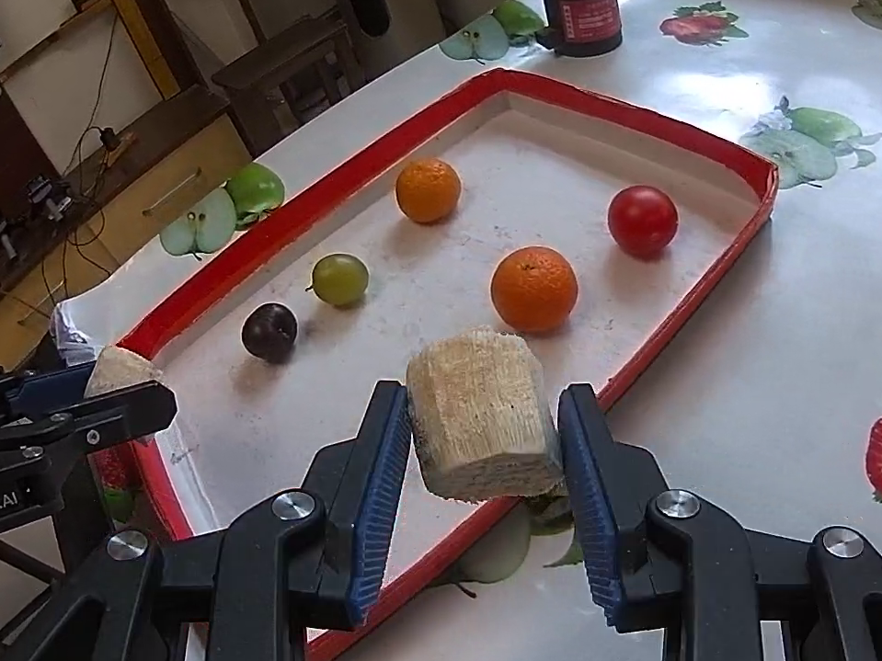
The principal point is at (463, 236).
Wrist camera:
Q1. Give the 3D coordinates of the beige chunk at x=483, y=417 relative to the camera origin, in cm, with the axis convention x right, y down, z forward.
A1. (0.1, 3.1, 10.5)

